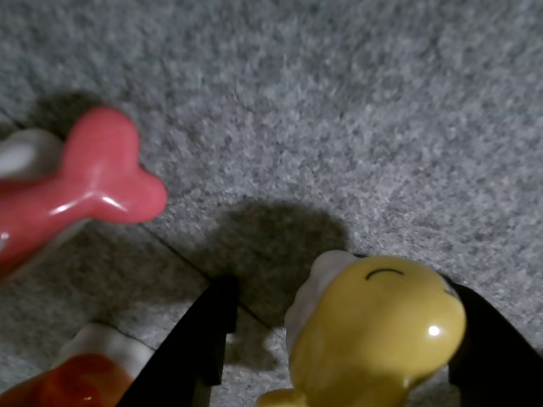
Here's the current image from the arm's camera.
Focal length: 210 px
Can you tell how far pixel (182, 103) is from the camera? Around 7.8 cm
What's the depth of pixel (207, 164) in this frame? Around 8.7 cm
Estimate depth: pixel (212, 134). Around 8.2 cm
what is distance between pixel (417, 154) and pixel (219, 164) Around 8.1 cm
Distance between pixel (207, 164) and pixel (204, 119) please Around 1.7 cm
